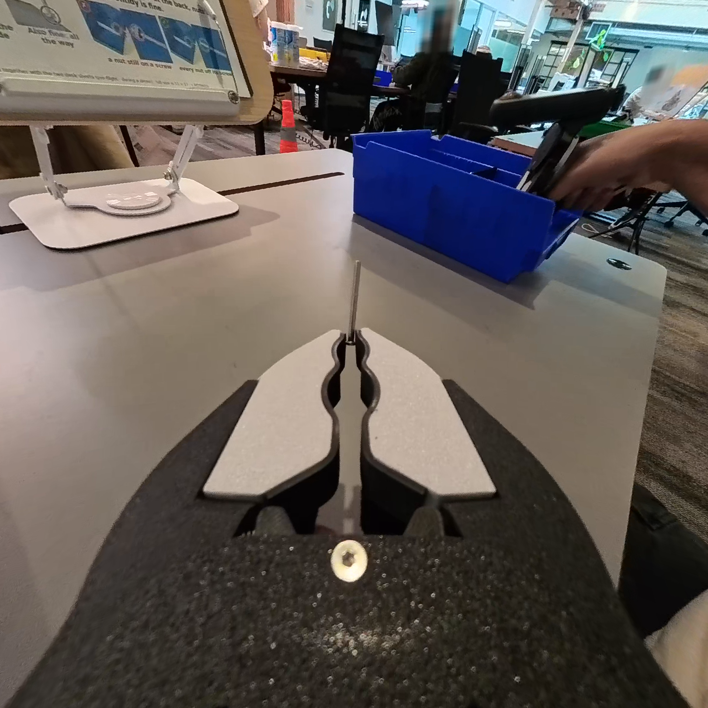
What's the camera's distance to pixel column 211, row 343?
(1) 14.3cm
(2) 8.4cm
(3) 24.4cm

(3)

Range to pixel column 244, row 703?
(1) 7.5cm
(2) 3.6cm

(2)

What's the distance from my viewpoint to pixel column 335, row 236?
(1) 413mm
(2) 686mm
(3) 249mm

(1)

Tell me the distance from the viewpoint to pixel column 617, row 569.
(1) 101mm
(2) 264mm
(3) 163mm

(3)

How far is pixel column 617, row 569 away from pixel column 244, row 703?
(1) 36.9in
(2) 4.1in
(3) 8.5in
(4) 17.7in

(3)

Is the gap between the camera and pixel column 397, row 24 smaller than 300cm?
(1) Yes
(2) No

(2)

